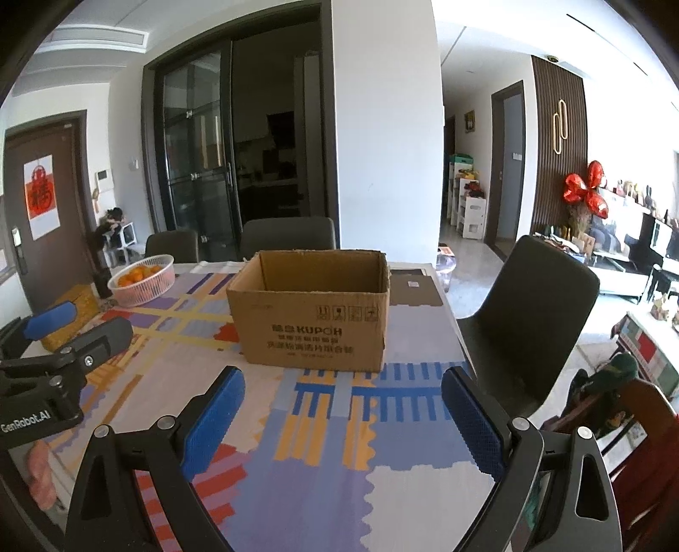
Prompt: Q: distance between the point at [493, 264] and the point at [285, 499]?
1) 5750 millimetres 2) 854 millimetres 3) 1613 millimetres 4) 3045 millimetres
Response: 4)

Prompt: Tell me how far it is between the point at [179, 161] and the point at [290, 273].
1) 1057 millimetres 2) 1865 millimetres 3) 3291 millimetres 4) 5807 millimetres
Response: 2)

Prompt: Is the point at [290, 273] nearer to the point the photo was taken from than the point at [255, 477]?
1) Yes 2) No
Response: 2)

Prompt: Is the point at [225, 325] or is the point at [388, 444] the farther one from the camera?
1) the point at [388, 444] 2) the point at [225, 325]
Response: 2)

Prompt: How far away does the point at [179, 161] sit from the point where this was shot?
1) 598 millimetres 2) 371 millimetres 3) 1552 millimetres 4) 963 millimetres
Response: 3)

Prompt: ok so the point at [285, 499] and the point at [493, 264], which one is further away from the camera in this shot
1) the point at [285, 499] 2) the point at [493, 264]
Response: 2)

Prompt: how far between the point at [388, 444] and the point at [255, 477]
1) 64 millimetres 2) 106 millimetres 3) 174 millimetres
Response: 3)

